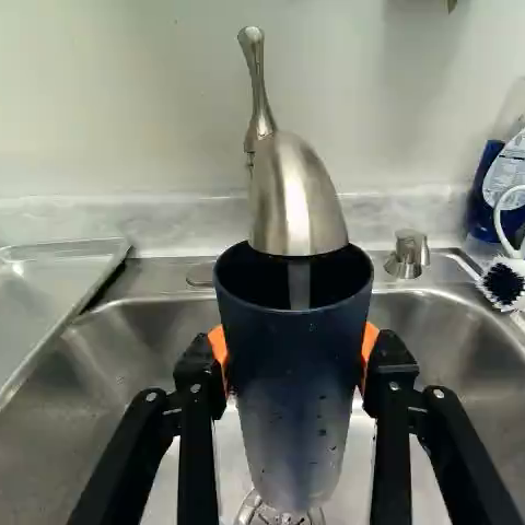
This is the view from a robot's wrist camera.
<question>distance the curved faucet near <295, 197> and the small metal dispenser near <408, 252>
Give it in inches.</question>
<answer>11.1 in.</answer>
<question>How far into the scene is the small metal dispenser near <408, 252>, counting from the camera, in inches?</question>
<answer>14.2 in.</answer>
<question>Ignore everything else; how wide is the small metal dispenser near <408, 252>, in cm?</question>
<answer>4.9 cm.</answer>
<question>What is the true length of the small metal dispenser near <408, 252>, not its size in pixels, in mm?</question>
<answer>68 mm.</answer>
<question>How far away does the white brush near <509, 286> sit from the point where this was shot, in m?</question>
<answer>0.305 m.</answer>
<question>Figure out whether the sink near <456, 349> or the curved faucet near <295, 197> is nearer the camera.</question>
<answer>The curved faucet.</answer>
